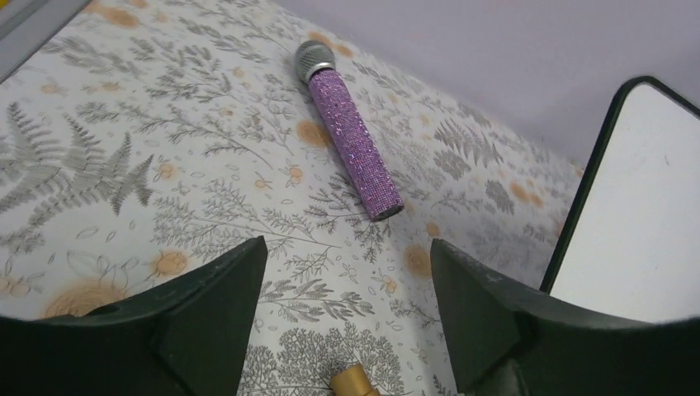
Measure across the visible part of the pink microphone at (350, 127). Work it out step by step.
Actual size ~ 3.7 cm
Endpoints: (332, 136), (363, 122)
Size in pixels = sqrt((363 - 332)**2 + (136 - 122)**2) = 34 px
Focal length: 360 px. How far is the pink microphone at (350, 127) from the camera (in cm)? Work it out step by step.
Distance from the camera = focal length * actual size / size in pixels = 360 * 3.7 / 34 = 39.2 cm
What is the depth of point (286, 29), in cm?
49.7
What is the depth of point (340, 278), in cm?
31.3
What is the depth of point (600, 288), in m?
0.256
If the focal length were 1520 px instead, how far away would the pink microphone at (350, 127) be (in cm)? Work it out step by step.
Distance from the camera = focal length * actual size / size in pixels = 1520 * 3.7 / 34 = 165.4 cm
